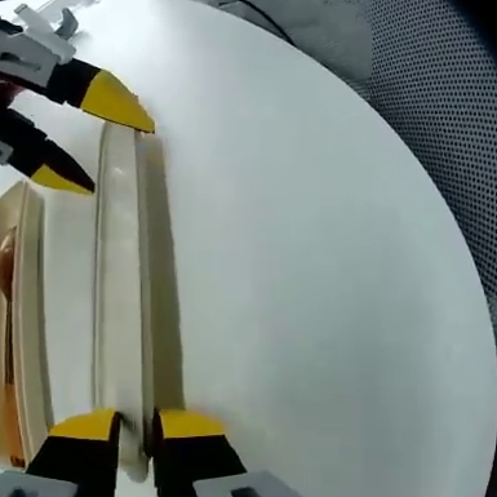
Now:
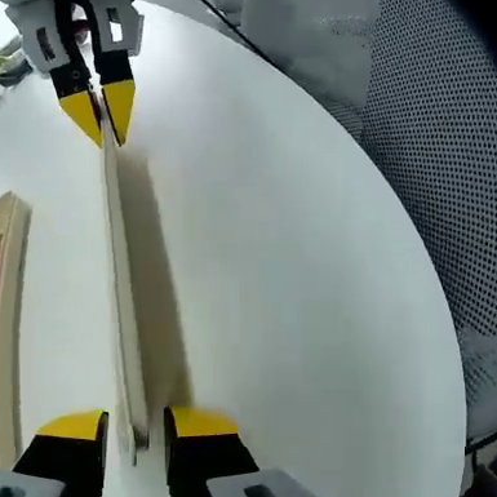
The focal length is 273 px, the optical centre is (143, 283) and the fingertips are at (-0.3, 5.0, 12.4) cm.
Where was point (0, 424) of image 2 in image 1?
[32, 424]
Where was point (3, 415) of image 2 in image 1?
[34, 415]
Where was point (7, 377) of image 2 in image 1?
[35, 375]
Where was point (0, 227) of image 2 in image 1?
[13, 220]
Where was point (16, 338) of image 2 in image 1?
[41, 334]
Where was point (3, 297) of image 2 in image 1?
[23, 293]
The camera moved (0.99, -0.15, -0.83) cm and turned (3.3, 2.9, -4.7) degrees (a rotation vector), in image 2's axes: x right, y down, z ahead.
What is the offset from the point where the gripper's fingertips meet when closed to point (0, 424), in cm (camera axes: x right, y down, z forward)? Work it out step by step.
Match in image 1: (32, 424)
Lens distortion: too large to triangulate
Estimated depth ≈ 14.2 cm
Right of the camera ≈ -9.2 cm
Down from the camera ≈ 9.1 cm
From the fingertips = (right, down, depth) - fingertips = (-9.2, 9.1, 14.2) - (-0.3, 5.0, 12.4) = (-8.9, 4.1, 1.8) cm
Between the fingers? no
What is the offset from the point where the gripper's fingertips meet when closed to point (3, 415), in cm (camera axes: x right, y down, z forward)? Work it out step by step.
Match in image 1: (34, 415)
Lens distortion: too large to triangulate
Estimated depth ≈ 14.7 cm
Right of the camera ≈ -9.2 cm
Down from the camera ≈ 8.6 cm
From the fingertips = (right, down, depth) - fingertips = (-9.2, 8.6, 14.7) - (-0.3, 5.0, 12.4) = (-8.9, 3.6, 2.3) cm
Between the fingers? no
